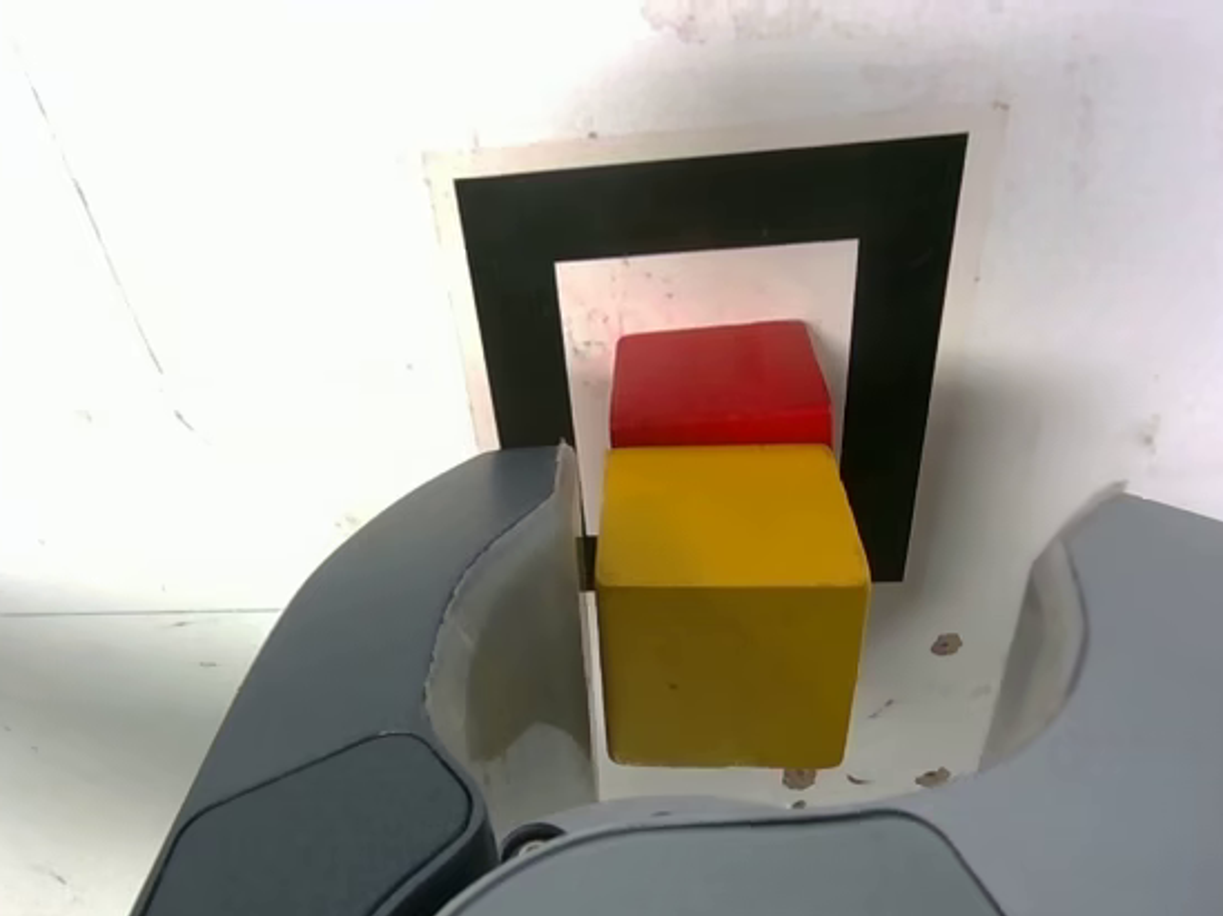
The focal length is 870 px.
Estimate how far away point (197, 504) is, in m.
0.226
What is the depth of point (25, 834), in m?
0.327
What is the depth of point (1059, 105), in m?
0.156
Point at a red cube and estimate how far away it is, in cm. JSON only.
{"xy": [742, 384], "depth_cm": 16.5}
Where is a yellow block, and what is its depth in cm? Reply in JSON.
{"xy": [685, 536], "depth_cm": 13.1}
